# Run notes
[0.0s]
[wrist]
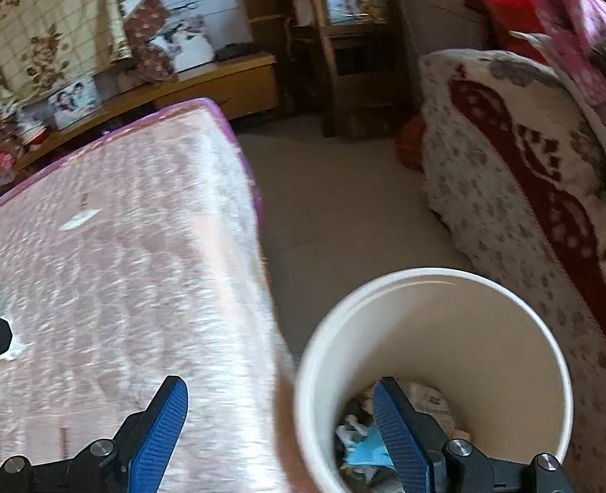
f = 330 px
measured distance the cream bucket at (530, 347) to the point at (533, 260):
28.8cm
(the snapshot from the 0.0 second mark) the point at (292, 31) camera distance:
132.6cm
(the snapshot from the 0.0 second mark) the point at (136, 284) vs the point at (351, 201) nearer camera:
The point at (136, 284)
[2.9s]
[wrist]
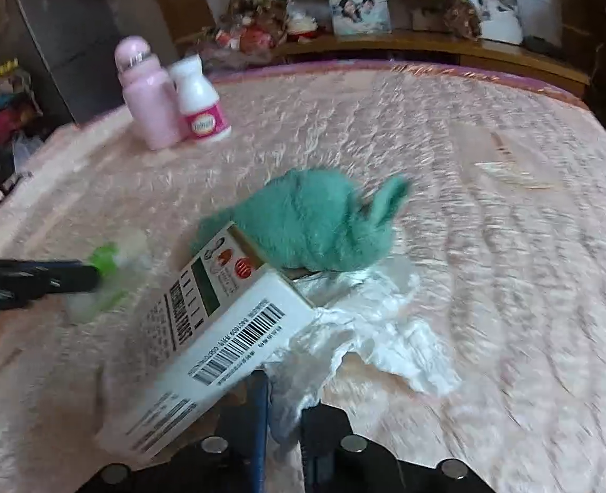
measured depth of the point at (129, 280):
21.1cm
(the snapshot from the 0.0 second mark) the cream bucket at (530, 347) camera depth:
26.5cm
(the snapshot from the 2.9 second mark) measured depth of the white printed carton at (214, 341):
10.6cm
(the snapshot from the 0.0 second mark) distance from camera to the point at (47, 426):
15.4cm
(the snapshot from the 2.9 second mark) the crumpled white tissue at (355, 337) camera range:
13.1cm
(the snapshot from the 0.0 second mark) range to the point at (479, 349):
33.7cm
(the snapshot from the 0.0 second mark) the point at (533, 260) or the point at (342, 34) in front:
The point at (533, 260)
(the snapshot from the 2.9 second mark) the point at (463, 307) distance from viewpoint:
14.8cm
